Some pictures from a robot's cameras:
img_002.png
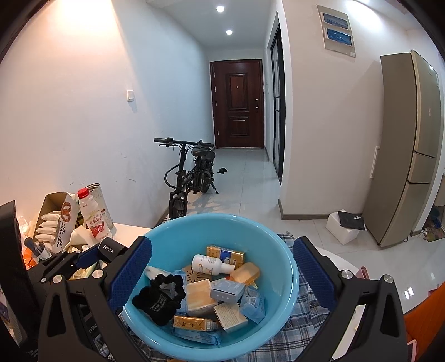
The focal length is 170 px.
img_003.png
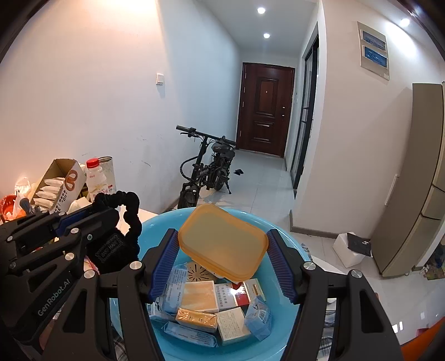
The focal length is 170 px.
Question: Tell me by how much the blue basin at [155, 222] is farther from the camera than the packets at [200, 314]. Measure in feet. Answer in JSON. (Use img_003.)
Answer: {"answer_ft": 0.4}

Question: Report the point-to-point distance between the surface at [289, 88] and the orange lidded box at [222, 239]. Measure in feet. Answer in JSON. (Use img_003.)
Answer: {"answer_ft": 13.0}

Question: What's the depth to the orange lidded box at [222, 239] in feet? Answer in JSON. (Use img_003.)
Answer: {"answer_ft": 0.4}

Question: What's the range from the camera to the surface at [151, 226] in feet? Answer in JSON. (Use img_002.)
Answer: {"answer_ft": 4.9}

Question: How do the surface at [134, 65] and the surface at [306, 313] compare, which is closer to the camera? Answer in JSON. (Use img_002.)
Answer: {"answer": "surface at [306, 313]"}

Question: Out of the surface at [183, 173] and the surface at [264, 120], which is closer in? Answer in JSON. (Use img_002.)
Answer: {"answer": "surface at [183, 173]"}

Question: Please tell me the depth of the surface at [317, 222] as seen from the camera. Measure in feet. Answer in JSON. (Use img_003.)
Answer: {"answer_ft": 4.6}

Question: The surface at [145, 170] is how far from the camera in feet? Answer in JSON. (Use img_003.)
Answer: {"answer_ft": 4.0}

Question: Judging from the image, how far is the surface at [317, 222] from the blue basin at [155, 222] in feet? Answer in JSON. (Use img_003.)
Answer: {"answer_ft": 5.1}

